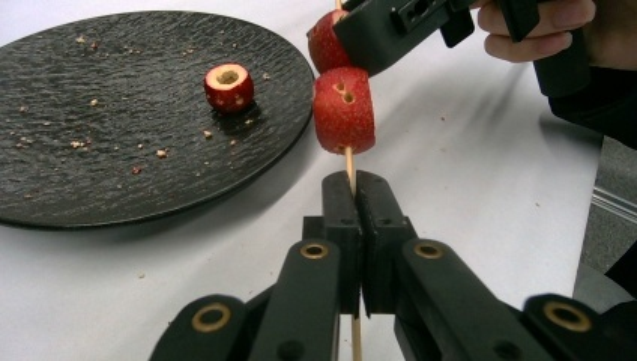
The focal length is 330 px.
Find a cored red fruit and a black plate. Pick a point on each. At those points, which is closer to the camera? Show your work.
Cored red fruit: at (341, 103), depth ≈ 9.2 cm
Black plate: at (131, 60), depth ≈ 23.4 cm
Comparison: 9.2 < 23.4
Answer: cored red fruit
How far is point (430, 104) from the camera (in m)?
0.243
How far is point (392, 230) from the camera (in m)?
0.077
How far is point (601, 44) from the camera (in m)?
0.179
